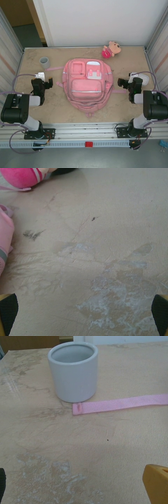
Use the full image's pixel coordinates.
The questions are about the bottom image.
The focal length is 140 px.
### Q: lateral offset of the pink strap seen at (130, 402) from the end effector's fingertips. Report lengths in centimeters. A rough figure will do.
9 cm to the right

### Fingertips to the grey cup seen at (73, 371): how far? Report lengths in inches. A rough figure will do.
approximately 5 in

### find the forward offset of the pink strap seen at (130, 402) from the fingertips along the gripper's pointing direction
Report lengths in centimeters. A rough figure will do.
approximately 15 cm

